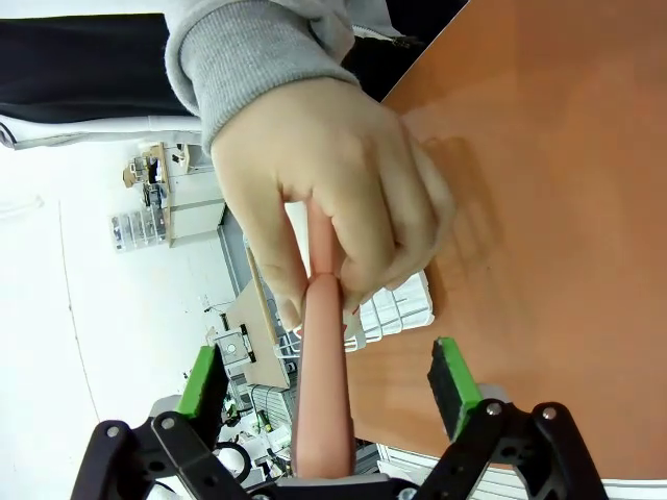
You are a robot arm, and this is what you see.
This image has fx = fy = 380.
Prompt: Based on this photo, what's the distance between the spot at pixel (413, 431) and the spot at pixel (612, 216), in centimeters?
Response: 53.7cm.

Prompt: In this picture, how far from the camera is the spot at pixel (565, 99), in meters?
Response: 0.303m.

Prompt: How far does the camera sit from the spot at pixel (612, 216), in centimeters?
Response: 28.8cm.

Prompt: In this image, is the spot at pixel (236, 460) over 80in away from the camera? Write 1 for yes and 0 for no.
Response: 0

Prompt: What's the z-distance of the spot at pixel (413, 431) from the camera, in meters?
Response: 0.659m.

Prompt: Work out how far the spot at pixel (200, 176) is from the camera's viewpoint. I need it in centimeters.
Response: 444.8cm.

